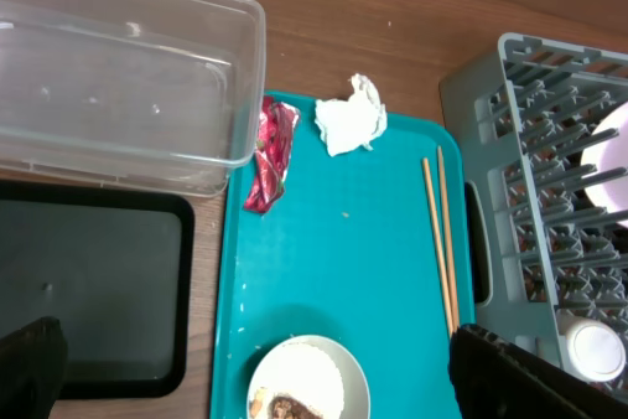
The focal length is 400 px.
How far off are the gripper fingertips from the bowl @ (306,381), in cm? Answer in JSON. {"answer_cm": 34.8}
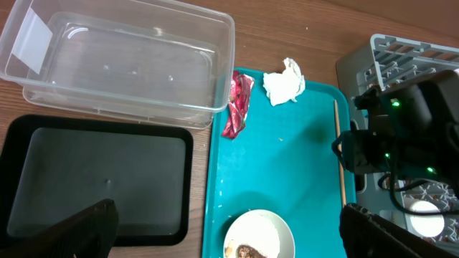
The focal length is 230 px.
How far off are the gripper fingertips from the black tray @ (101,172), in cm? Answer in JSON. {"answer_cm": 35.9}
